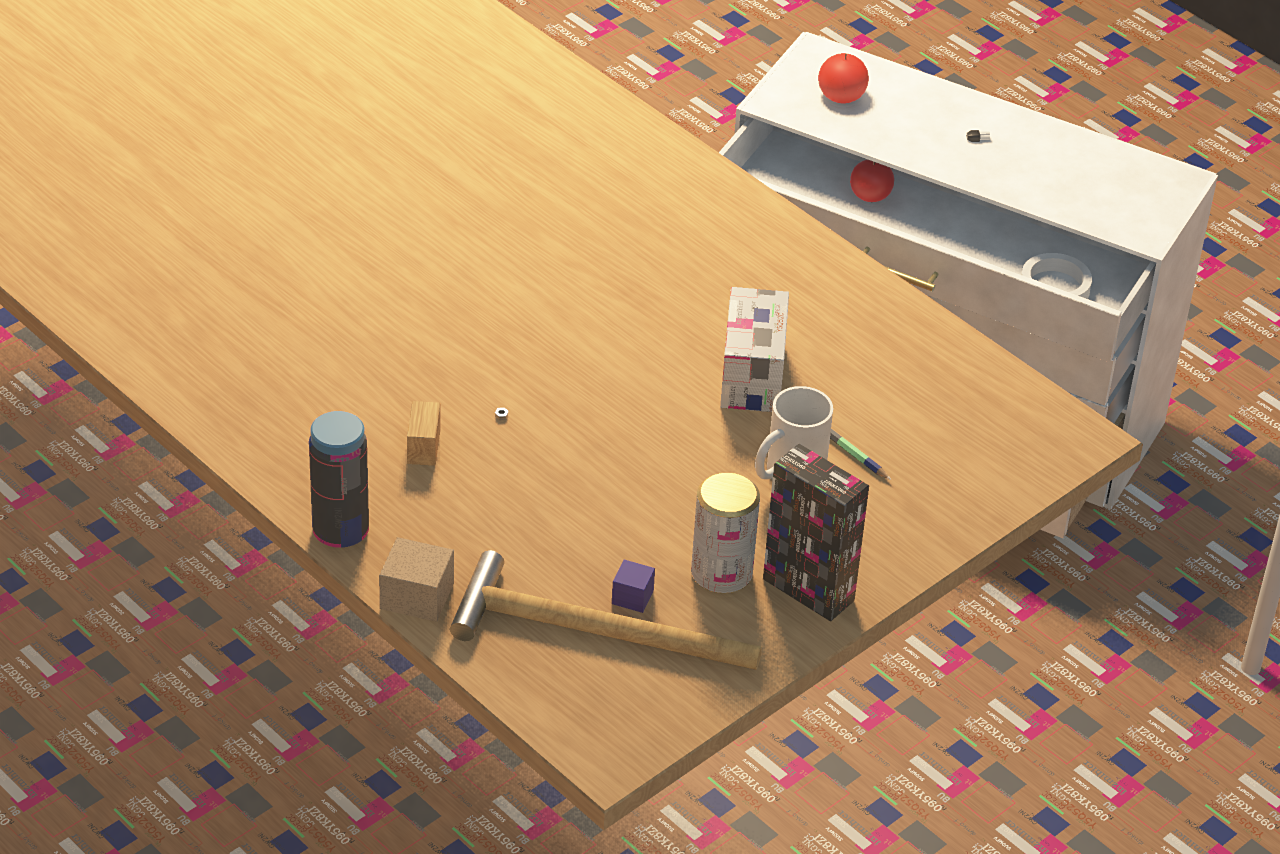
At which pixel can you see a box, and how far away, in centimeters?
(815,531), 321.5 centimeters

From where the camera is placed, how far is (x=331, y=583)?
330.6 cm

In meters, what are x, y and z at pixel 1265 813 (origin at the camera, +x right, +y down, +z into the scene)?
(0.855, 0.528, 4.248)

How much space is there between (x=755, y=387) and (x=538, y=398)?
246mm

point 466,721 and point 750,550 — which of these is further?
point 466,721

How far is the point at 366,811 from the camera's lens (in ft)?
13.728

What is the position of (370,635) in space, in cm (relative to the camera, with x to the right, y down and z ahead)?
(-38.3, 29.7, 442.0)

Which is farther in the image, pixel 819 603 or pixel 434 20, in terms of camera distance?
pixel 434 20

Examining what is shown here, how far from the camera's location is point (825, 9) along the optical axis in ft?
18.319

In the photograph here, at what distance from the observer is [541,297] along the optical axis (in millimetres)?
3642

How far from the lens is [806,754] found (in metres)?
4.291

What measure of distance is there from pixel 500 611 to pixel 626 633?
0.137 m

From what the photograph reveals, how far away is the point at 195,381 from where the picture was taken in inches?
138.21

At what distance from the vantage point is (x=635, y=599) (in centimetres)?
326.6

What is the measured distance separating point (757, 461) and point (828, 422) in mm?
88

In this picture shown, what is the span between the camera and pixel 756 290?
11.622 ft

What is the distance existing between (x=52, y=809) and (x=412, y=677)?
534 millimetres

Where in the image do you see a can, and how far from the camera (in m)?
[725, 532], 3.235 m

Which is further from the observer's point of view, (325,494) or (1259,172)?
(1259,172)
